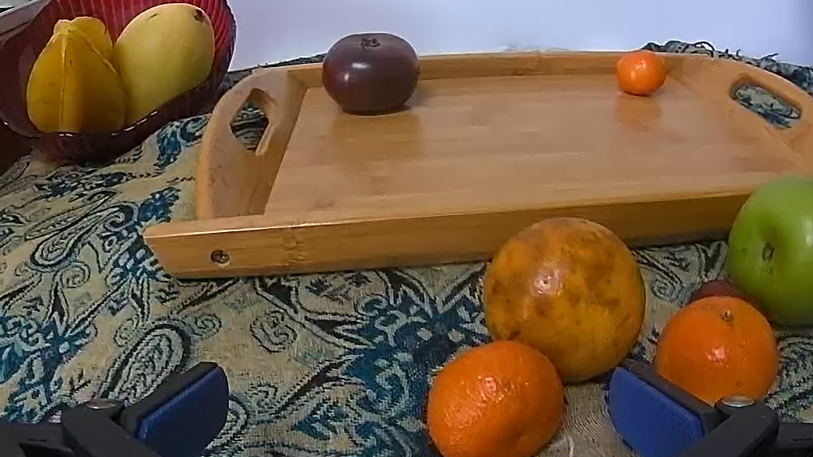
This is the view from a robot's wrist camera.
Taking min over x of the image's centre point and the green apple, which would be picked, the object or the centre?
The centre

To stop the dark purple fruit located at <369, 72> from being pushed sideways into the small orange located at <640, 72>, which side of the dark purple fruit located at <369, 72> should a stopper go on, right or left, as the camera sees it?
Right

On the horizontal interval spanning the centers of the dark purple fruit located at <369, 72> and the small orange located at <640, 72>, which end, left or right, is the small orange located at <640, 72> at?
Right

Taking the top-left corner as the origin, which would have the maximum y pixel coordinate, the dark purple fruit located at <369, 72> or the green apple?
The green apple

